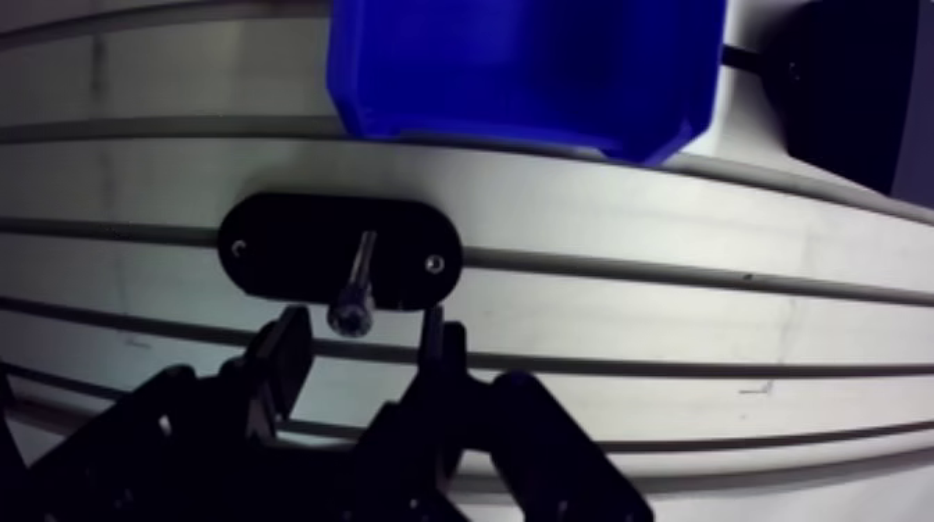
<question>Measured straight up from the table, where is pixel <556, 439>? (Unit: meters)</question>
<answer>Measured up from the table, pixel <556, 439> is at 0.124 m.</answer>
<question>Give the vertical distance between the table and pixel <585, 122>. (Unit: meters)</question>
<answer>Pixel <585, 122> is 0.030 m above the table.</answer>
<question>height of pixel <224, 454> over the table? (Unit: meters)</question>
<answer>Relative to the table, the height of pixel <224, 454> is 0.134 m.</answer>
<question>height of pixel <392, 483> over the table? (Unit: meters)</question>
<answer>Measured up from the table, pixel <392, 483> is at 0.142 m.</answer>
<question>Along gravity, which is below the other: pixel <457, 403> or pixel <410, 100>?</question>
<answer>Of pixel <457, 403> and pixel <410, 100>, pixel <410, 100> is lower.</answer>
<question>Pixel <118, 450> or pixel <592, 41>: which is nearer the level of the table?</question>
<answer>The one that's lower is pixel <592, 41>.</answer>
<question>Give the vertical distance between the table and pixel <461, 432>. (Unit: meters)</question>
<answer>Pixel <461, 432> is 0.112 m above the table.</answer>
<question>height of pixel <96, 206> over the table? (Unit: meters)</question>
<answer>Measured up from the table, pixel <96, 206> is at 0.000 m.</answer>
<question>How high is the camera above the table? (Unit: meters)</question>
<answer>The lens's height over the table is 0.209 m.</answer>
